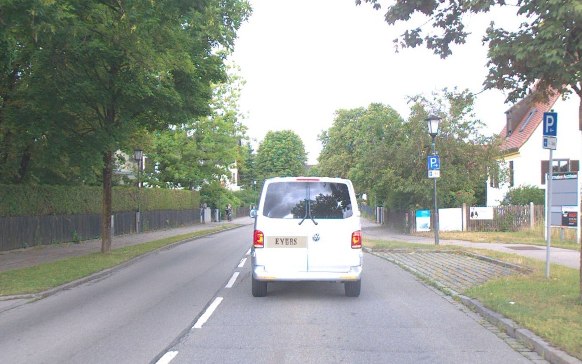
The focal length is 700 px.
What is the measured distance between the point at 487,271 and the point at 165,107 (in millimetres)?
11952

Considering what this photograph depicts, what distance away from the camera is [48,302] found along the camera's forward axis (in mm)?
12197

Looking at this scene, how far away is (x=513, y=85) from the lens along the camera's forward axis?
1196 cm

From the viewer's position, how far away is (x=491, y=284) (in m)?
12.6

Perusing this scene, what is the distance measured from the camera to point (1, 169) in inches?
988

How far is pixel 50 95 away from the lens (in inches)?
775

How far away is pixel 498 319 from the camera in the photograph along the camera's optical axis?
9042mm

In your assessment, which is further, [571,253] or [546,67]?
[571,253]

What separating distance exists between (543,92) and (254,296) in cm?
568

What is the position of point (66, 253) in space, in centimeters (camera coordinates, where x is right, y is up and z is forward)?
(-731, -223, 2319)

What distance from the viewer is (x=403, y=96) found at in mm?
30611

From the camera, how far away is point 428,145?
3007cm

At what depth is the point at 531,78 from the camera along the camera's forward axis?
1022 centimetres

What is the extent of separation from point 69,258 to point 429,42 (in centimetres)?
1433

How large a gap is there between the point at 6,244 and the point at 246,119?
31.1m

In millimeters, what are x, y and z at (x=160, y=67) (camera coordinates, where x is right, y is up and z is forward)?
(-2933, 2438, 15976)

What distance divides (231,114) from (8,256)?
29.2 metres

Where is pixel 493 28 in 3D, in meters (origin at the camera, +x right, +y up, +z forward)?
(3.18, 2.30, 10.93)

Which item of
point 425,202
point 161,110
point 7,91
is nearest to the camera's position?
point 161,110

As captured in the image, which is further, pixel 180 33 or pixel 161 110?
pixel 161 110

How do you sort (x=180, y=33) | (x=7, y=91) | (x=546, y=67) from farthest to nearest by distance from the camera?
1. (x=7, y=91)
2. (x=180, y=33)
3. (x=546, y=67)

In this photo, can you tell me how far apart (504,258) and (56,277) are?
10.6 metres
